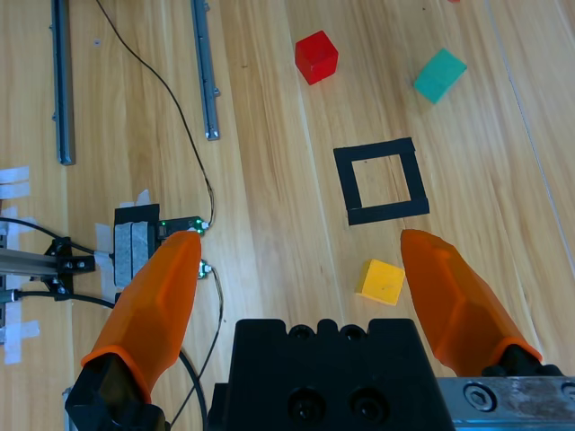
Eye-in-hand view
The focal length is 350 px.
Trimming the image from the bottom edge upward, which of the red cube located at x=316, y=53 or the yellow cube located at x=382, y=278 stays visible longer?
the red cube
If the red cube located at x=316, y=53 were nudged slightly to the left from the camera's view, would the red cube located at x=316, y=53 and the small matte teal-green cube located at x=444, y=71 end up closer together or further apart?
further apart
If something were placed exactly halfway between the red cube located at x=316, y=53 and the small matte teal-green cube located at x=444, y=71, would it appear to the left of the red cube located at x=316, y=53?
no
